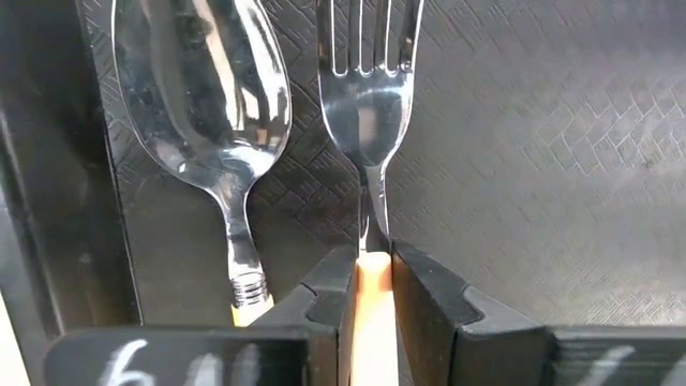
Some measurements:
which direction should the robot hand go, and how much, to face the spoon @ column 198, row 60 straight on
a: 4.7 centimetres left and 5.8 centimetres up
b: 4.7 centimetres left and 5.8 centimetres down
c: 4.7 centimetres right and 5.8 centimetres up
d: 4.7 centimetres right and 5.8 centimetres down

a

How far sideways must you move the gripper to be aligned with the fork @ column 366, row 97? [cm]

0.5 centimetres left

Tell me the distance from the camera to the spoon @ column 198, row 60.
a: 17.2 centimetres
b: 33.5 centimetres
c: 8.8 centimetres

c

